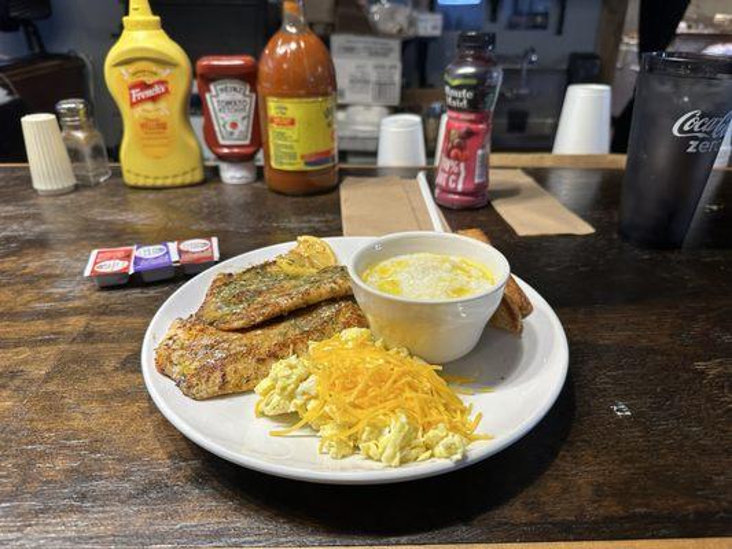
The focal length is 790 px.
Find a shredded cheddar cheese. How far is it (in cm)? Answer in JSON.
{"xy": [368, 402], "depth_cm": 45.7}
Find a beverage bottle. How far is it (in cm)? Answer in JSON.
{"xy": [469, 122], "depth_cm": 79.6}
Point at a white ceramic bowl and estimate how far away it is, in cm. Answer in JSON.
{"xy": [429, 316], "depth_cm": 48.8}
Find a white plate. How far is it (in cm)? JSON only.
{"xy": [295, 456], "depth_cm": 44.6}
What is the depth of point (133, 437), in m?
0.476
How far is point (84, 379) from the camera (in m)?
0.527
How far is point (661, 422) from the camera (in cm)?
49.0
